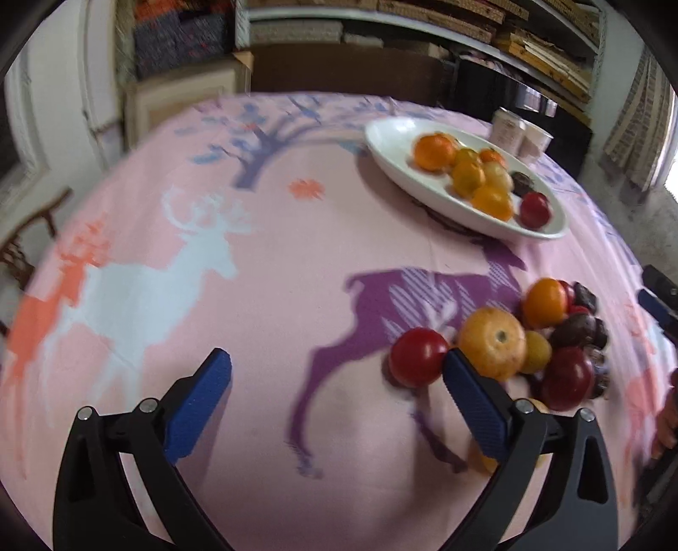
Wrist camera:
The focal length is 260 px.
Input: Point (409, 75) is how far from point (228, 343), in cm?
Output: Around 120.4 cm.
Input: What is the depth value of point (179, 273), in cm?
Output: Close to 15.2 cm.
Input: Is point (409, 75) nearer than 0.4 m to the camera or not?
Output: no
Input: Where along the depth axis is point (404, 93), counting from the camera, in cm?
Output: Somewhere near 89.3 cm.
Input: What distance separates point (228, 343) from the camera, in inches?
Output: About 5.2 in from the camera.
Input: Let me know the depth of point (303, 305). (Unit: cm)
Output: Around 15.2 cm.
